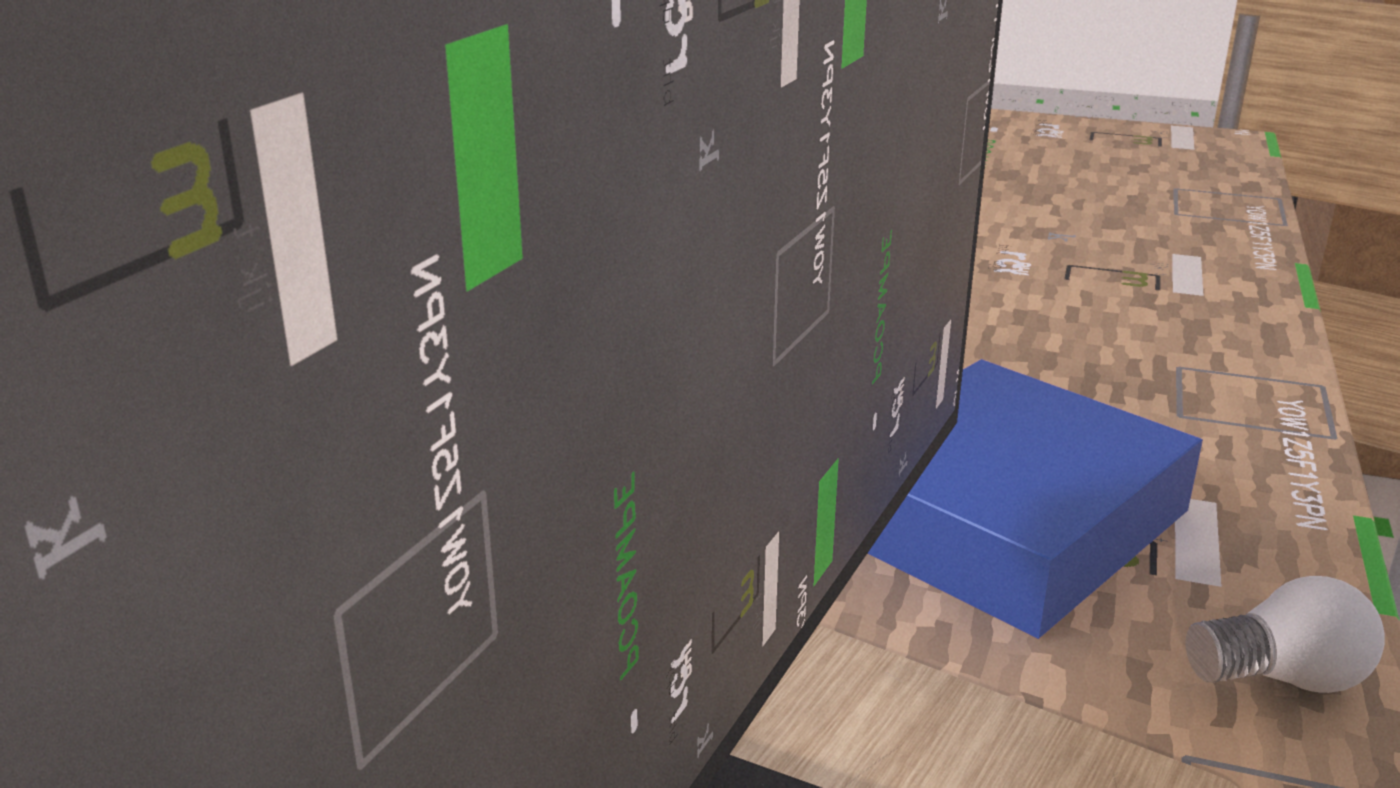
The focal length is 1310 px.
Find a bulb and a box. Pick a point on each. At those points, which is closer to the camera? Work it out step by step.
Bulb: pixel (1294, 638), depth ≈ 53.8 cm
Box: pixel (1037, 498), depth ≈ 61.5 cm
Compare the depths: 53.8 < 61.5
Closer to the camera: bulb
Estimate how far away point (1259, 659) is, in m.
0.538
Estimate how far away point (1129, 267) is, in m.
0.986
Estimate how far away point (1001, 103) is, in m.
4.447
